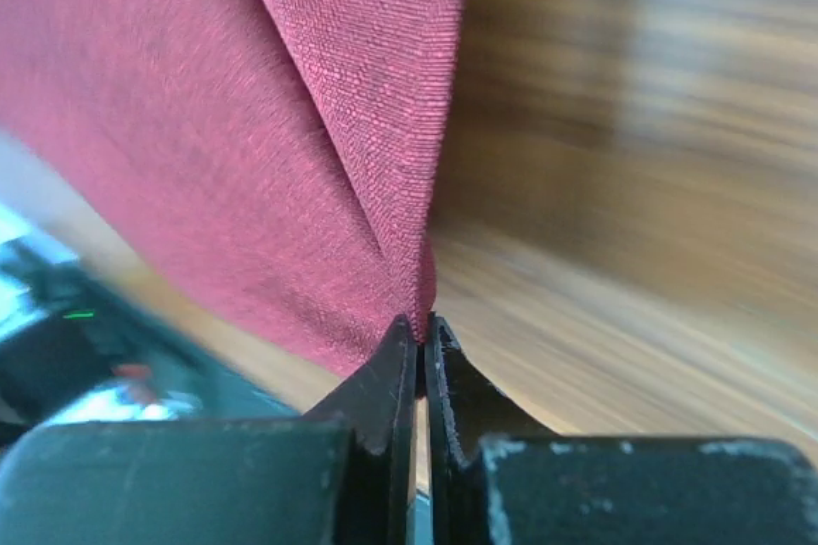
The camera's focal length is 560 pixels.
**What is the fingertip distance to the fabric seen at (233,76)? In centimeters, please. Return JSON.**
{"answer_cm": 11.3}

